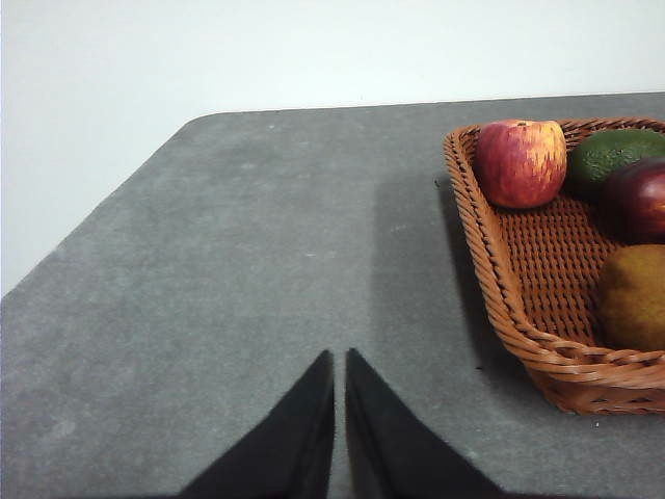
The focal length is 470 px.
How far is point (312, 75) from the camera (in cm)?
68.5
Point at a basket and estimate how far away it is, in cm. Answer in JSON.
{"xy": [538, 257], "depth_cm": 33.7}
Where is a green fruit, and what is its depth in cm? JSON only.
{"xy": [610, 150], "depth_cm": 36.4}
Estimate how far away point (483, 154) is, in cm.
37.6
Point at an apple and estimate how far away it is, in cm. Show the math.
Location: (521, 153)
Edge pixels: (520, 120), (520, 207)
Span in the image = 207 − 120 = 87 px
True span ≈ 6.7 cm
Distance from the camera = focal length × true span ÷ span in the image = 470 × 6.7 ÷ 87 = 36.2 cm
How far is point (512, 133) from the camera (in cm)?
35.9
